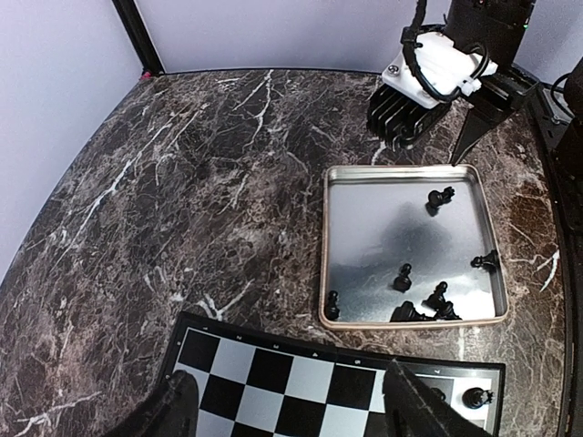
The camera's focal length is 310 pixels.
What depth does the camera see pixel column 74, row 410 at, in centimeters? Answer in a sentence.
Looking through the camera, pixel column 74, row 410 is about 23.2 cm away.
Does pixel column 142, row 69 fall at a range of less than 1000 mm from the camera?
Yes
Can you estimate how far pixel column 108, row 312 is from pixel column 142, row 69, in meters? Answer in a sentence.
From pixel column 142, row 69 to pixel column 108, row 312 it is 0.556 m.
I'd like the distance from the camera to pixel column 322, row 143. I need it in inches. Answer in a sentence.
Measured from the camera, pixel column 322, row 143 is 14.5 in away.
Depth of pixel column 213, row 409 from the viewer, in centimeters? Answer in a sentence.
The range from the camera to pixel column 213, row 409 is 21.1 cm.
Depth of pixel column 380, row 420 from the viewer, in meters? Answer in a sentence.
In this image, the depth of pixel column 380, row 420 is roughly 0.189 m.
